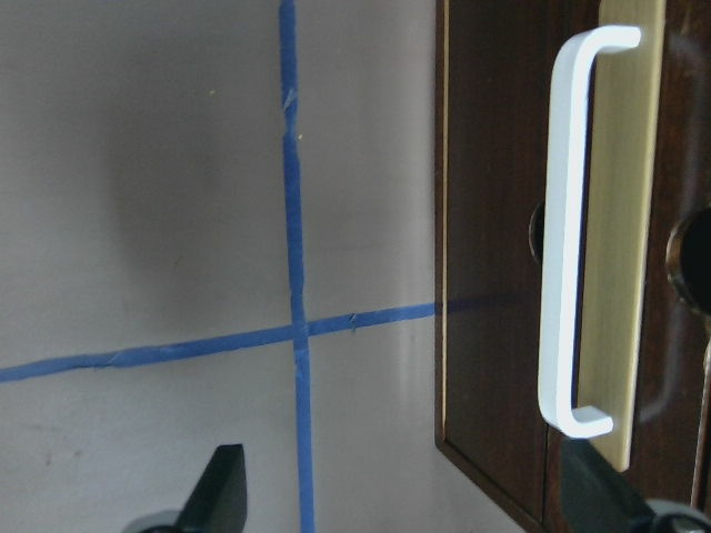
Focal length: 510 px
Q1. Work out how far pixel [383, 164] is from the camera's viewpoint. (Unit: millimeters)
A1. 339 millimeters

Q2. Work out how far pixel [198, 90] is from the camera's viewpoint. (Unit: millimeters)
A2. 287 millimeters

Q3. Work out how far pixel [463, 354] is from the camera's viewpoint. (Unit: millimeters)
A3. 331 millimeters

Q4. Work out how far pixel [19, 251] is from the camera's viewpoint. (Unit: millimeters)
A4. 264 millimeters

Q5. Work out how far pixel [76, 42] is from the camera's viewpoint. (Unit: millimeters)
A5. 260 millimeters

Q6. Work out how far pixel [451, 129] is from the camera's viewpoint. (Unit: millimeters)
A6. 323 millimeters

